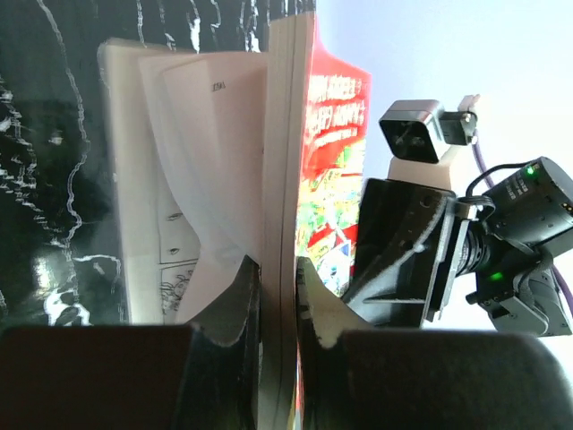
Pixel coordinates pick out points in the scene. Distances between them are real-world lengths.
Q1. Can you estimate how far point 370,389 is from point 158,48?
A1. About 29.7 cm.

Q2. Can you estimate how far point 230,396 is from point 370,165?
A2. About 67.2 cm.

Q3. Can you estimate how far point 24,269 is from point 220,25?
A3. About 27.9 cm.

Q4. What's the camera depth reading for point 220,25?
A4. 34.5 cm from the camera.

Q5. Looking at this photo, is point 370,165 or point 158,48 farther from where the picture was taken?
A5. Point 370,165.

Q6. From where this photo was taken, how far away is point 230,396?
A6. Estimated at 6.3 cm.

